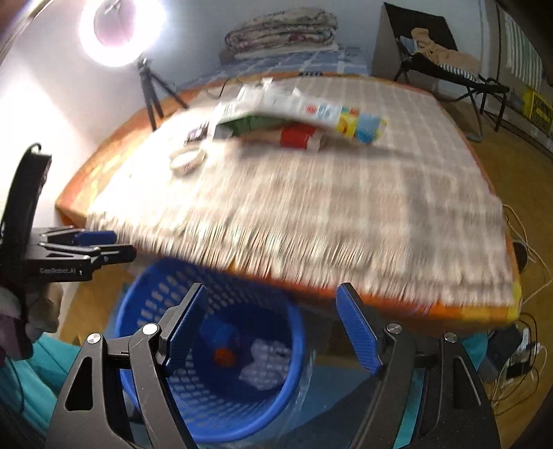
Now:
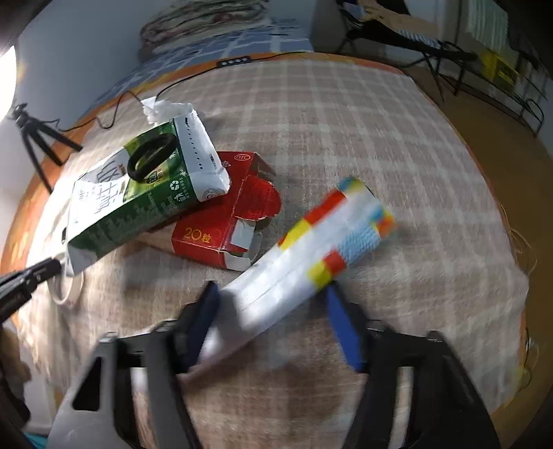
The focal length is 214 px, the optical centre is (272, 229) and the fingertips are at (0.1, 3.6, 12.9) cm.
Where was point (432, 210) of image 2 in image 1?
[420, 152]
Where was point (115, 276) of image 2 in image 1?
[232, 154]
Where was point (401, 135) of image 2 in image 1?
[410, 122]
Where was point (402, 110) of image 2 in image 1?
[417, 112]
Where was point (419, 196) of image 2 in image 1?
[412, 145]
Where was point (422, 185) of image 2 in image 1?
[416, 142]
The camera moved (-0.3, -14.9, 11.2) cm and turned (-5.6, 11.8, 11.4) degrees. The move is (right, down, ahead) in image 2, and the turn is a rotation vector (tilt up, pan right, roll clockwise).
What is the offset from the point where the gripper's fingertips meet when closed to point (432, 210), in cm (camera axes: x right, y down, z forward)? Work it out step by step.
Match in image 1: (420, 152)
Lens distortion: too large to triangulate
Estimated depth ~ 13.7 cm
Right of the camera ~ 13.1 cm
Down from the camera ~ -1.6 cm
Offset = (right, down, depth) - fingertips = (13.1, -1.6, 13.7) - (0.1, 3.6, 12.9) = (13.0, -5.2, 0.8) cm
Would closing now pinch that exact spot? no
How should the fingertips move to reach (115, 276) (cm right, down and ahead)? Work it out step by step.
Match in image 1: (232, 154)
Lens distortion: too large to triangulate
Estimated depth ~ 13.5 cm
Right of the camera ~ -12.7 cm
Down from the camera ~ 3.8 cm
Offset = (right, down, depth) - fingertips = (-12.7, 3.8, 13.5) - (0.1, 3.6, 12.9) = (-12.8, 0.2, 0.6) cm
Would closing now pinch that exact spot? no
